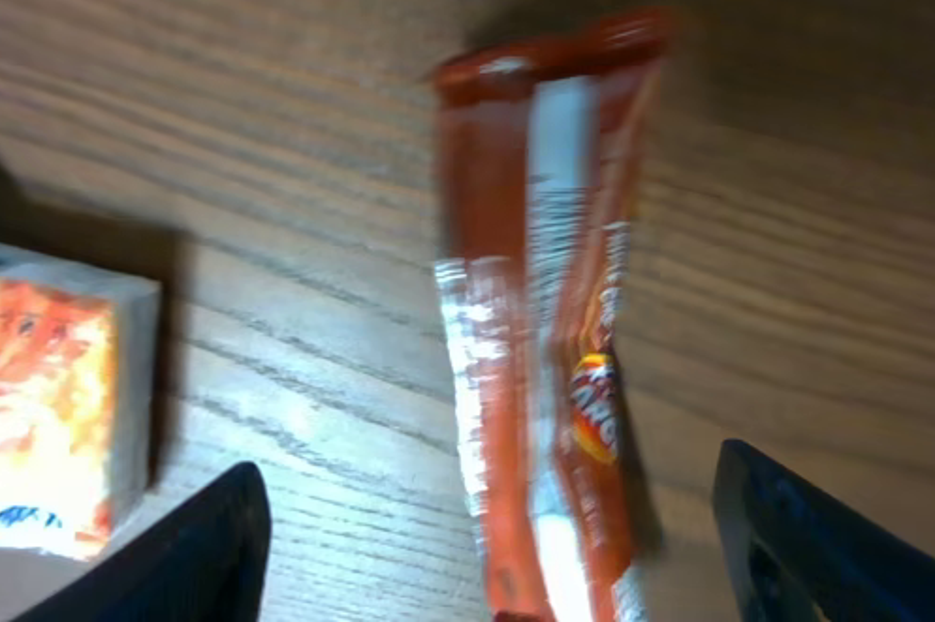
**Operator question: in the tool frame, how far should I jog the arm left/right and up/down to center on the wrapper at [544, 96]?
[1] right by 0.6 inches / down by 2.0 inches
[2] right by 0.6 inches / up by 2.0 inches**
[2]

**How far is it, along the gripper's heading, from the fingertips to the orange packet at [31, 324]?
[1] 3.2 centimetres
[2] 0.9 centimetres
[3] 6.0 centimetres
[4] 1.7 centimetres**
[3]

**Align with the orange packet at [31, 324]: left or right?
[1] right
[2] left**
[2]

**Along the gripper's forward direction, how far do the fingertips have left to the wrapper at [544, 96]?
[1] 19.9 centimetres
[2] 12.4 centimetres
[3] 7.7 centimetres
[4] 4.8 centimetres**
[3]

